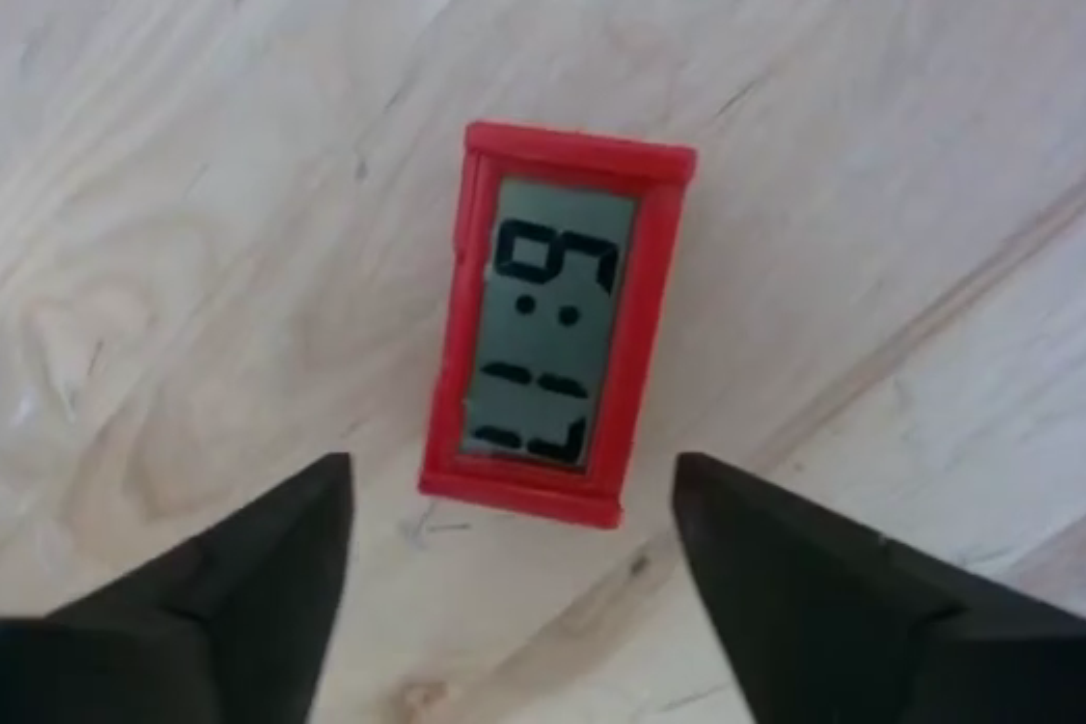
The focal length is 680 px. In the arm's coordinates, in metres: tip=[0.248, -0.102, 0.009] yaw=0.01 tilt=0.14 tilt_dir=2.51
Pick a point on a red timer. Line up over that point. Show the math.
Red timer: pixel (557, 318)
Going straight down, the gripper lands at: (510, 474)
Offset right in the picture ≈ 0.007 m
Offset up in the picture ≈ 0.026 m
Picture right, in the arm's axes = (cos(yaw), sin(yaw)) = (cos(0.01), sin(0.01)) = (1.000, 0.010)
Picture up, in the arm's axes = (-sin(yaw), cos(yaw)) = (-0.010, 1.000)
Move = offset right * picture right + offset up * picture up = 0.007 * (1.000, 0.010) + 0.026 * (-0.010, 1.000) = (0.007, 0.026) m
Target = tip + move = (0.248, -0.102) + (0.007, 0.026) = (0.255, -0.076) m
Distance to move = sqrt(0.007^2 + 0.026^2) = 0.027 m
Lined up already (within 0.02 m)? 0.027 >= 0.02, so no
